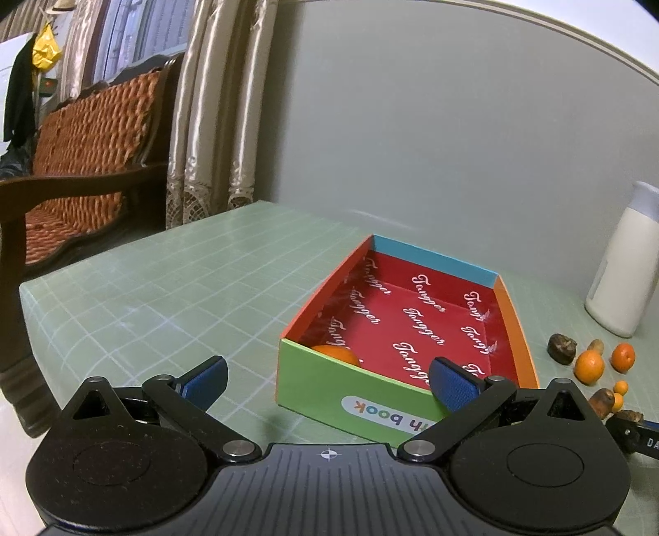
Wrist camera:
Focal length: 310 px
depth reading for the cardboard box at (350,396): 159mm
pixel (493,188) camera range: 487mm
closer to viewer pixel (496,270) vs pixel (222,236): pixel (222,236)
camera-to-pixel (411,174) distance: 548mm
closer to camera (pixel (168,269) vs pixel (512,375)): pixel (512,375)
